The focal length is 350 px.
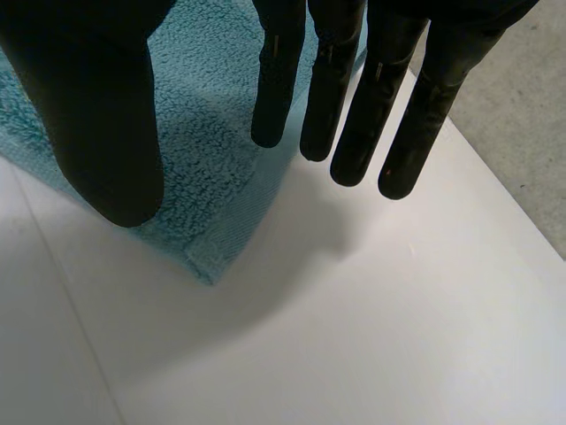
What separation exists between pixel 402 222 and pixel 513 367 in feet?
0.489

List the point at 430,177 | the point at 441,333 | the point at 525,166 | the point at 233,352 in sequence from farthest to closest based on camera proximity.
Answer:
the point at 525,166
the point at 430,177
the point at 441,333
the point at 233,352

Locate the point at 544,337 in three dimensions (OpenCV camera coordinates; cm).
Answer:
(25.0, 12.1, 32.6)

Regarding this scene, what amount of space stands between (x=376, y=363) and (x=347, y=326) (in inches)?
1.21

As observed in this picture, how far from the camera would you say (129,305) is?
189 mm

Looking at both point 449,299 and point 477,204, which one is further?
point 477,204

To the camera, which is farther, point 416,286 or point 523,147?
point 523,147

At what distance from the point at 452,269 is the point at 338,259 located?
0.125m

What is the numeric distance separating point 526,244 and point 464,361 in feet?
0.715

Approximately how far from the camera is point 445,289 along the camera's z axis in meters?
0.292

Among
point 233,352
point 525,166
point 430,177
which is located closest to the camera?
point 233,352

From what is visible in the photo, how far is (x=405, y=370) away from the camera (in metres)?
0.237

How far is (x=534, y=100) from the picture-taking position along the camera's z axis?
45.2 cm

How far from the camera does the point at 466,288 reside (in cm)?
30.6

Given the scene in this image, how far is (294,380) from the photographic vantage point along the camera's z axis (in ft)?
0.661

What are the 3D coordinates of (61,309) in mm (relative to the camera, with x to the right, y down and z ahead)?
(-113, 52, 179)

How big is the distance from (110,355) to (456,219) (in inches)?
12.78

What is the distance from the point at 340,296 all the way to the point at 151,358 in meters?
0.126

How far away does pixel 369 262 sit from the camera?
26.5cm

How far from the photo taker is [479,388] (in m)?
0.259

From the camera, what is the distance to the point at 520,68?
1.490 feet

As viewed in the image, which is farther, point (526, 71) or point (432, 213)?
point (526, 71)

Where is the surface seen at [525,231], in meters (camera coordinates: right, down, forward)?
(0.306, 0.027, 0.430)
